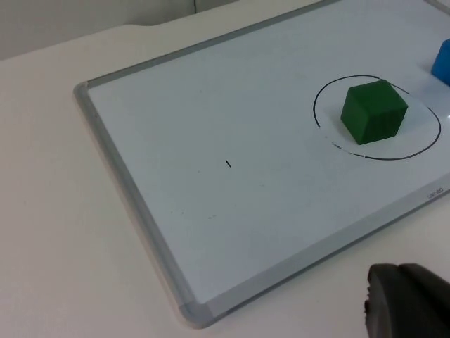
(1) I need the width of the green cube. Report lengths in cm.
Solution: The green cube has a width of 7.4 cm.
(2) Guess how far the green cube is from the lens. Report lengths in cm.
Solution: In camera coordinates, the green cube has a depth of 48.2 cm.
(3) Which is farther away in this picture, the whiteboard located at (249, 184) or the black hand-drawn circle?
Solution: In this photo, of the whiteboard located at (249, 184) and the black hand-drawn circle, the more distant one is the black hand-drawn circle.
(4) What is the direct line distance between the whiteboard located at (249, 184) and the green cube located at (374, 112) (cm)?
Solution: Measured point to point, the whiteboard located at (249, 184) and the green cube located at (374, 112) are 16.0 cm apart.
